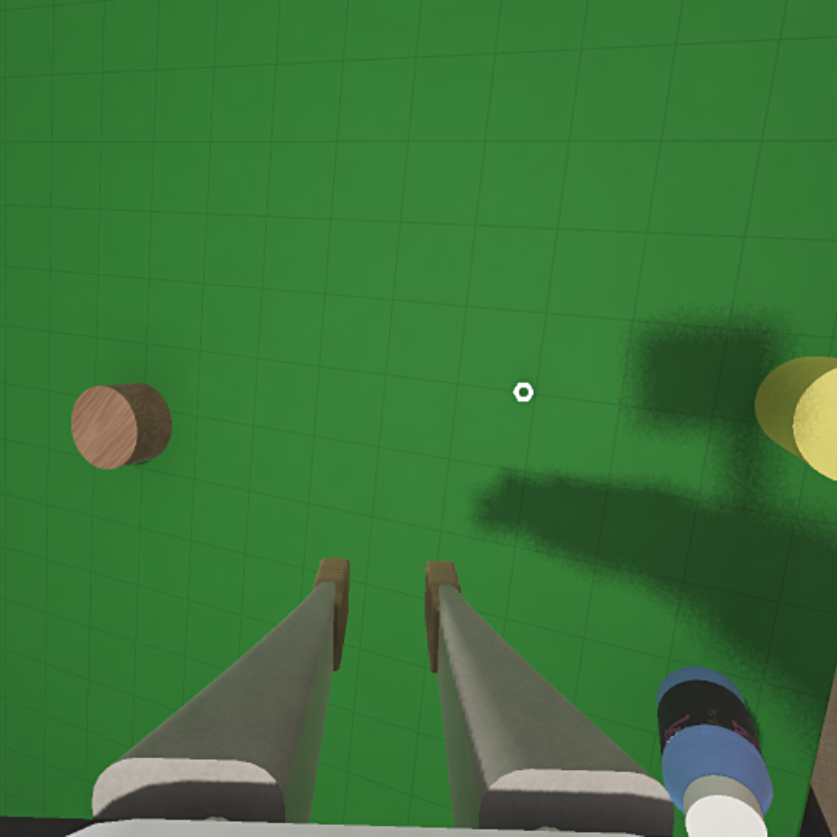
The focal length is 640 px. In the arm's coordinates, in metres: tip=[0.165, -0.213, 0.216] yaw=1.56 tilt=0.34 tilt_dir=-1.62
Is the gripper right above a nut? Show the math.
Nut: at (527, 386)
Spot straight below the gripper: (523, 444)
Error right in the image: about 0.002 m
Error up in the image: about 0.034 m
Image right, in the arm's axes = (cos(yaw), sin(yaw)) = (cos(1.56), sin(1.56)) = (0.011, 1.000)
Image up, in the arm's axes = (-sin(yaw), cos(yaw)) = (-1.000, 0.011)
Move = error right * image right + error up * image up = 0.002 * (0.011, 1.000) + 0.034 * (-1.000, 0.011) = (-0.034, 0.002) m
Target = tip + move = (0.165, -0.213) + (-0.034, 0.002) = (0.131, -0.211) m
Length of the move = sqrt((-0.034)^2 + 0.002^2) = 0.034 m
Lined up (within 0.02 m)? 0.034 >= 0.02, so no
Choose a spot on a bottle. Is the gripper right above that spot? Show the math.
Bottle: at (712, 755)
Spot straight below the gripper: (523, 444)
Error right in the image: about 0.099 m
Error up in the image: about -0.120 m
Image right, in the arm's axes = (cos(yaw), sin(yaw)) = (cos(1.56), sin(1.56)) = (0.011, 1.000)
Image up, in the arm's axes = (-sin(yaw), cos(yaw)) = (-1.000, 0.011)
Move = error right * image right + error up * image up = 0.099 * (0.011, 1.000) + (-0.120) * (-1.000, 0.011) = (0.121, 0.098) m
Target = tip + move = (0.165, -0.213) + (0.121, 0.098) = (0.286, -0.115) m
Length of the move = sqrt(0.121^2 + 0.098^2) = 0.156 m
Lined up (within 0.02 m)? 0.156 >= 0.02, so no
